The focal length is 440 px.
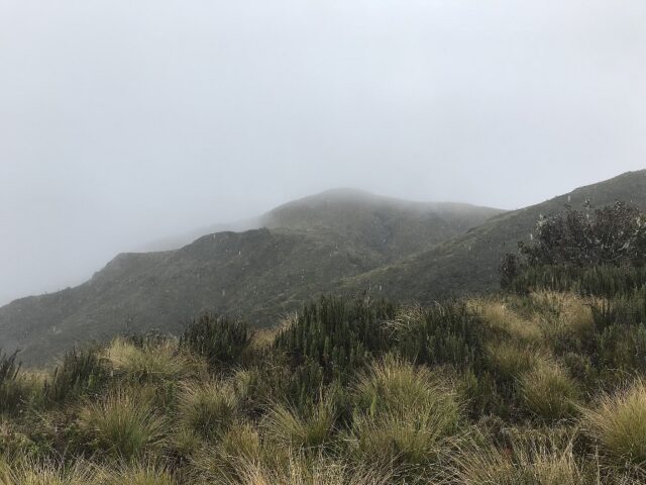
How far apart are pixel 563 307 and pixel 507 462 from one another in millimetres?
6418

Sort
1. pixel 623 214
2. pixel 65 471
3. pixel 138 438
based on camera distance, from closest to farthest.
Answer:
pixel 65 471
pixel 138 438
pixel 623 214

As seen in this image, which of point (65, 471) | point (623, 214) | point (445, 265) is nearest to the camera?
point (65, 471)

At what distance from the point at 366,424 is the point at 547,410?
82.1 inches

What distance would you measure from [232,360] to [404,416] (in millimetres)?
4272

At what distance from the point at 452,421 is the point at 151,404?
12.1 feet

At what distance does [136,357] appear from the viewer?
7121mm

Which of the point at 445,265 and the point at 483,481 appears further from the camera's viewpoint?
the point at 445,265

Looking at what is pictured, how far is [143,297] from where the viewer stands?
73438mm

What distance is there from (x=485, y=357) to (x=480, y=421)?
1.89 meters

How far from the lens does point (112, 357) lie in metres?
7.39

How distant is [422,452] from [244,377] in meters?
3.18

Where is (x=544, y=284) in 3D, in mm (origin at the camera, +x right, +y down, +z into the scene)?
(6079, 1149, 11977)

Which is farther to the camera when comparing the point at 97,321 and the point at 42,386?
the point at 97,321

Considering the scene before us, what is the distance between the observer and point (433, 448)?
3914 millimetres

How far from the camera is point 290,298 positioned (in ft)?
180

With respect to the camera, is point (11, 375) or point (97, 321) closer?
point (11, 375)

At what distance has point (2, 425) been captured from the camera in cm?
509

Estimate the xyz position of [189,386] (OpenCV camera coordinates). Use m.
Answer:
(-1.89, 2.03, 6.16)

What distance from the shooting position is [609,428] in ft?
12.2

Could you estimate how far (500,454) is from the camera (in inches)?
146

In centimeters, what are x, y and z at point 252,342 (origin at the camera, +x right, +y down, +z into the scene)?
(-139, 198, 867)

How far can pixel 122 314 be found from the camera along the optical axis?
68938mm
